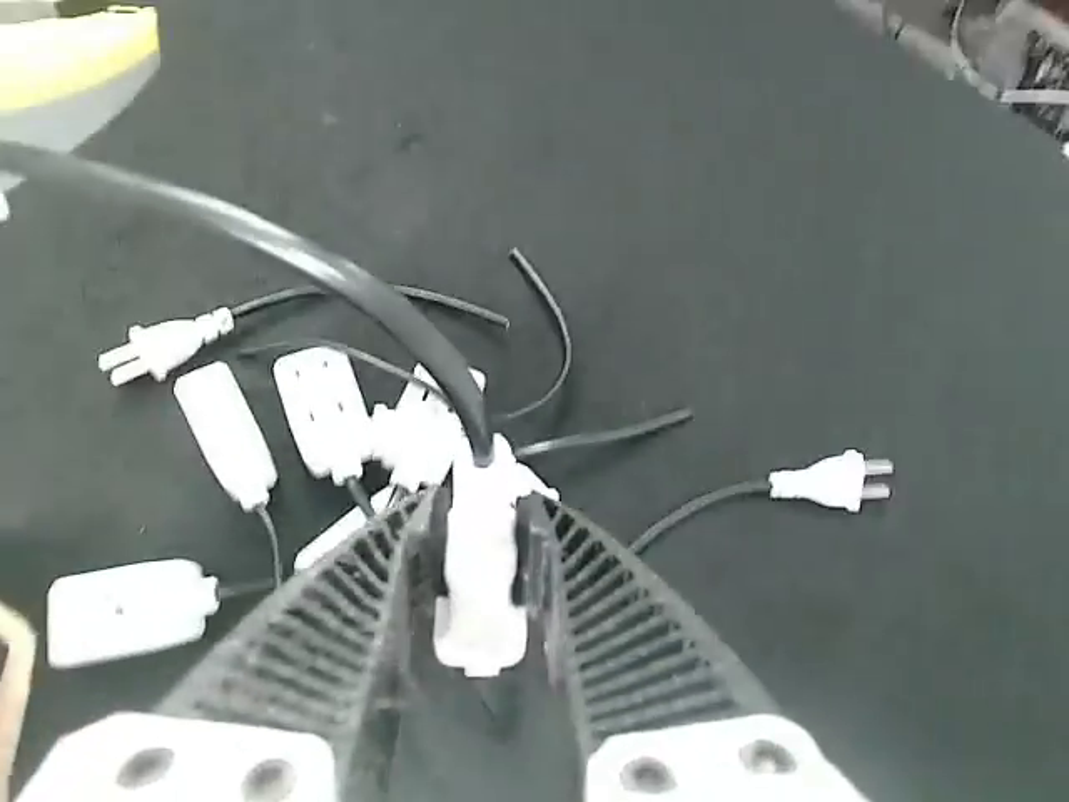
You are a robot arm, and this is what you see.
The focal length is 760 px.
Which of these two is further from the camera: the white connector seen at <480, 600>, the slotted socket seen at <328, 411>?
The slotted socket

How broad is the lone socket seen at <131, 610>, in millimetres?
33 mm

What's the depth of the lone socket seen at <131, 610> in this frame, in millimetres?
278 mm

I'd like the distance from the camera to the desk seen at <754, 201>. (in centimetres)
38.2 cm

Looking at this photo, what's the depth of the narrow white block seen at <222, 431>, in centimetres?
30.5 cm

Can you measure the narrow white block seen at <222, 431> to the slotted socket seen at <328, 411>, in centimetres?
4.2 cm

